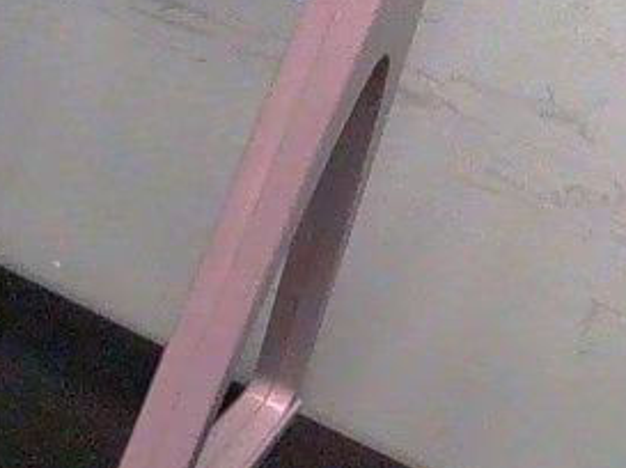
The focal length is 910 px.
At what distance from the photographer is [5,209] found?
476 millimetres

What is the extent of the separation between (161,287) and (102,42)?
0.12 meters

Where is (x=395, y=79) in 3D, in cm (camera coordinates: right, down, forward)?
(2.9, -5.4, 32.1)

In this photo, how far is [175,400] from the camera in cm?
28.0

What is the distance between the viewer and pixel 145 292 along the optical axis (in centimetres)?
46.4

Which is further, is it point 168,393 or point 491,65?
point 491,65

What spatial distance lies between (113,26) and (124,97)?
3.2 centimetres

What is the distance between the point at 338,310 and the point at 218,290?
160 mm

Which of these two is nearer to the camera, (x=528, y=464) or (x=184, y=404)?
(x=184, y=404)

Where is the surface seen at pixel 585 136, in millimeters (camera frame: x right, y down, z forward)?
(114, -40, 378)

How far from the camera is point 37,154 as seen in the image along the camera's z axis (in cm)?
46.3

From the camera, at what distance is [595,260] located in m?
0.39

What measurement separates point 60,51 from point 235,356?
0.23m

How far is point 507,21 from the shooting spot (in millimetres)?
376

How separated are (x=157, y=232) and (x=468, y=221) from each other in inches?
6.13

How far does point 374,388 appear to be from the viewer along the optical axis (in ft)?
1.42

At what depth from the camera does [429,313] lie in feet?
1.36

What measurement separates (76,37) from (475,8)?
18.8cm

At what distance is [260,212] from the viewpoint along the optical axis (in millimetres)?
270

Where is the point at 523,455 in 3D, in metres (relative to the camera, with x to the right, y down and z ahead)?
(0.101, 0.106, 0.420)

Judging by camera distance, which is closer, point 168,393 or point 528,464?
point 168,393
